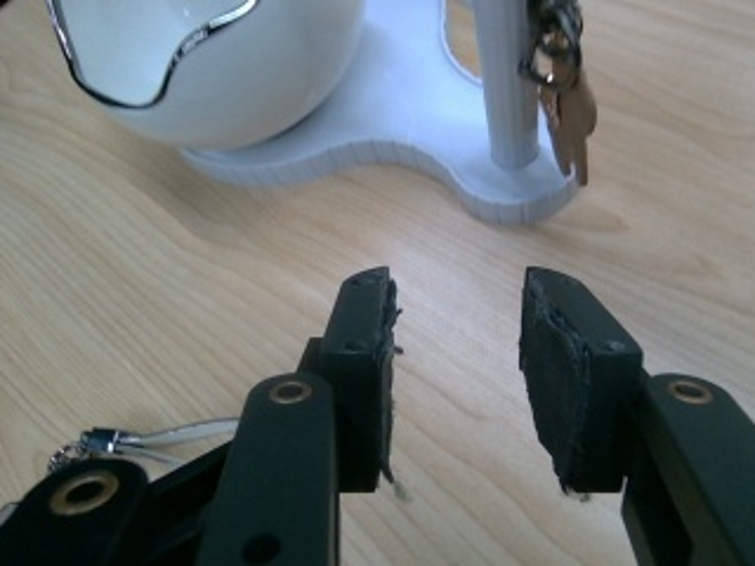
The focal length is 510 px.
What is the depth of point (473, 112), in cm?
22.8
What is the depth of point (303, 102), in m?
0.21
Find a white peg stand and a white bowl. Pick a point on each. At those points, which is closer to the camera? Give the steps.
White peg stand: at (409, 114), depth ≈ 23.4 cm
White bowl: at (206, 71), depth ≈ 17.7 cm
Compare the depths: 17.7 < 23.4
Closer: white bowl
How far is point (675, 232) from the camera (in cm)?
19.8
